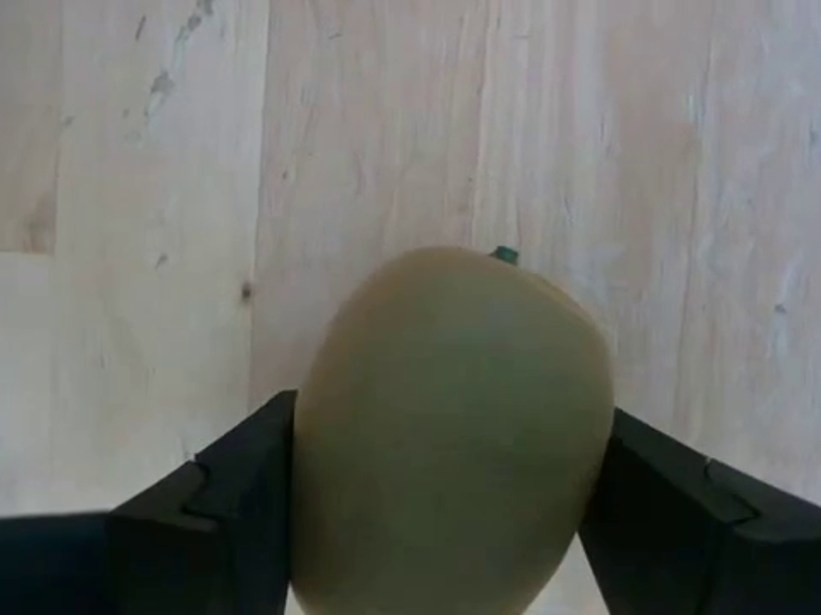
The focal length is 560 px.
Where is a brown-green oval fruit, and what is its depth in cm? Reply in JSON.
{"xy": [454, 404], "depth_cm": 7.8}
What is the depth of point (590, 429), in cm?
8.1
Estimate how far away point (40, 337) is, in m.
0.122
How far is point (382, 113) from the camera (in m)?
0.116
